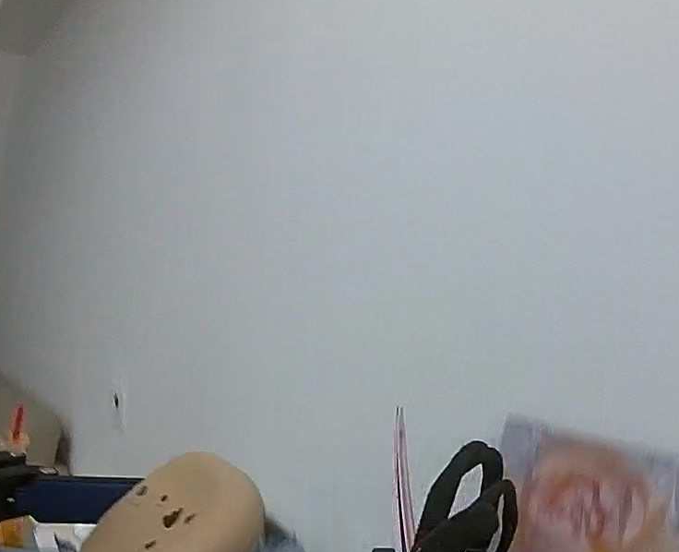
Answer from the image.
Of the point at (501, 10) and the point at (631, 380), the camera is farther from the point at (501, 10).
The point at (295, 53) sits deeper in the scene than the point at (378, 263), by 0.194 m.
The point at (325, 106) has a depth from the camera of 0.780 m.
